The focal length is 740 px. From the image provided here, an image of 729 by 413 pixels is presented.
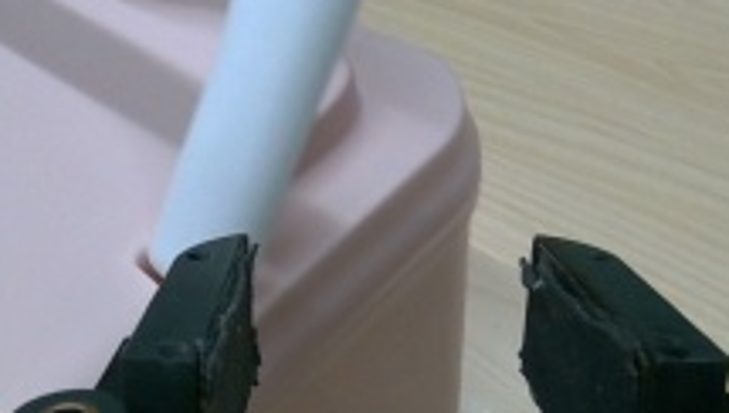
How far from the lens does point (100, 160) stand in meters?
0.155

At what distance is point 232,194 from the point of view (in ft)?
0.365

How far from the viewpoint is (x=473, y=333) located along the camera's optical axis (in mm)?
288

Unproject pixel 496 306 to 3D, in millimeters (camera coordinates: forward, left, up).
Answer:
(295, -52, -40)

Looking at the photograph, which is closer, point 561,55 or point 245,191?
point 245,191

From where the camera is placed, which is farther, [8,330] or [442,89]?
[442,89]

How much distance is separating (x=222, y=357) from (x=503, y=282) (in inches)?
9.27

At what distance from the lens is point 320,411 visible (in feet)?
0.553

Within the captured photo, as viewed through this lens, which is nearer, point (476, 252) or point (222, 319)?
point (222, 319)

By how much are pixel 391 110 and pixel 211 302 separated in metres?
0.095

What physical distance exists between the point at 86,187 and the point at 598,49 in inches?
12.75

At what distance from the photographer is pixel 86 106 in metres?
0.167

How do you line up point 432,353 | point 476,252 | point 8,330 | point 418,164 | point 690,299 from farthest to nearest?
point 476,252, point 690,299, point 432,353, point 418,164, point 8,330

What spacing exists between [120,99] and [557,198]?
219 mm

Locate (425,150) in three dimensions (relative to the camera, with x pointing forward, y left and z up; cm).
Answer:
(16.0, -1.3, 1.2)

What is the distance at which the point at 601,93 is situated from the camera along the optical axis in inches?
14.97

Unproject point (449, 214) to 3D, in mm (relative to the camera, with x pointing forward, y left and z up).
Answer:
(166, -19, -2)

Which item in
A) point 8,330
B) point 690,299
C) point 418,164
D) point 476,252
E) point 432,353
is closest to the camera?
point 8,330

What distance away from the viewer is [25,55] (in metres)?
0.182

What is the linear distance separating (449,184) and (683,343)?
9.5cm

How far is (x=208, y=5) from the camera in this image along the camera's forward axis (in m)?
0.192

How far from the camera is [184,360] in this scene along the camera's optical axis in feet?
0.238
